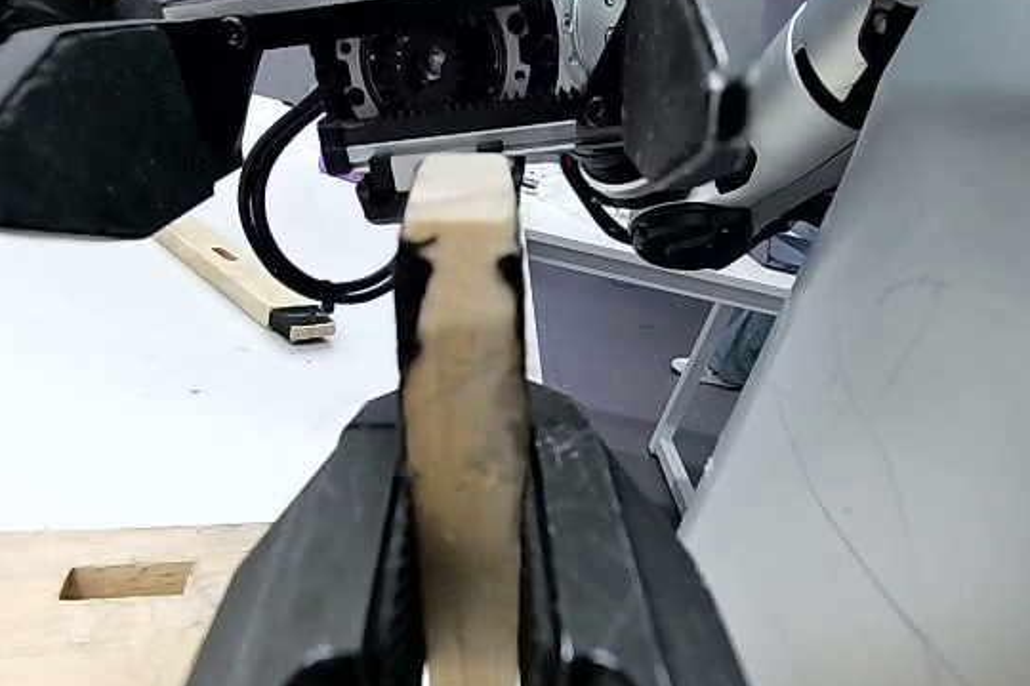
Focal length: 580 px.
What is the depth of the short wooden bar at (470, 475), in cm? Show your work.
Physical size ≈ 1.4 cm
Endpoints: (406, 478), (528, 474)
Apparent size = √((528 − 406)² + (478 − 474)²) = 122 px
Distance from the camera = focal length × physical size ÷ apparent size = 580 × 1.4 ÷ 122 = 6.7 cm
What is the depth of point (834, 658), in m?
0.10
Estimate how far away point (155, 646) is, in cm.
17.3
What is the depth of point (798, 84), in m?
0.27
